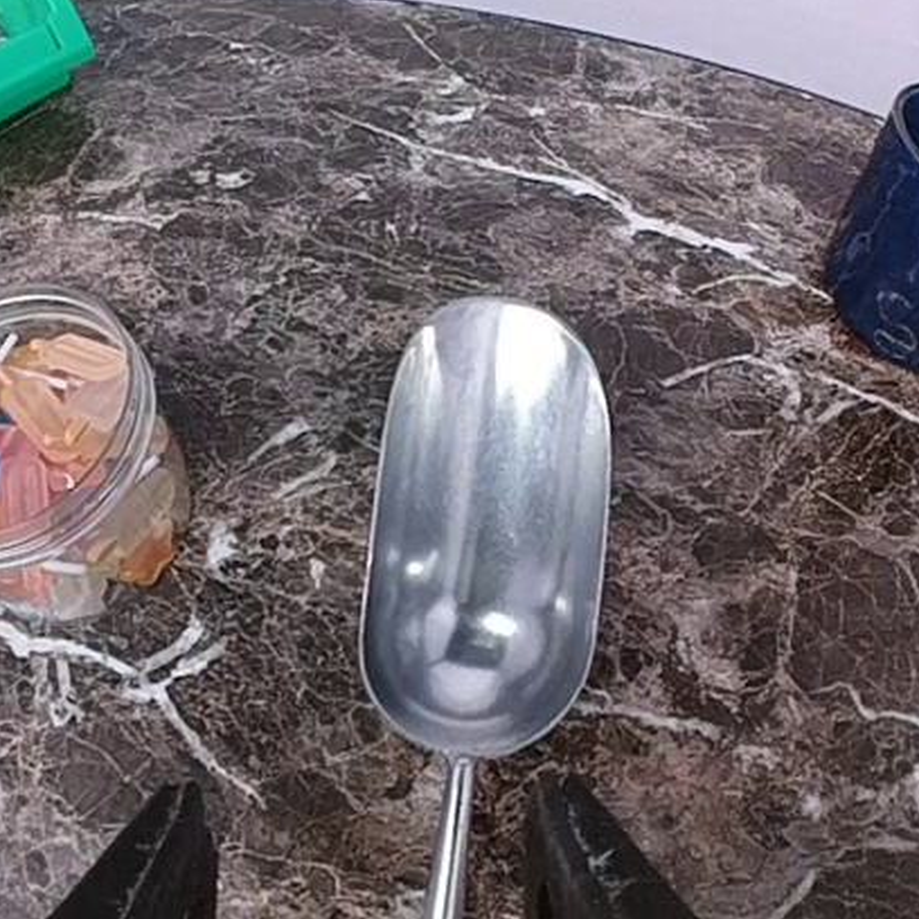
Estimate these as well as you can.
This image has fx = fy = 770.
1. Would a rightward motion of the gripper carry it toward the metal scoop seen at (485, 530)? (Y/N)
Y
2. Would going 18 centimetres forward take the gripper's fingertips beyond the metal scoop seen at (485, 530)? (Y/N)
Y
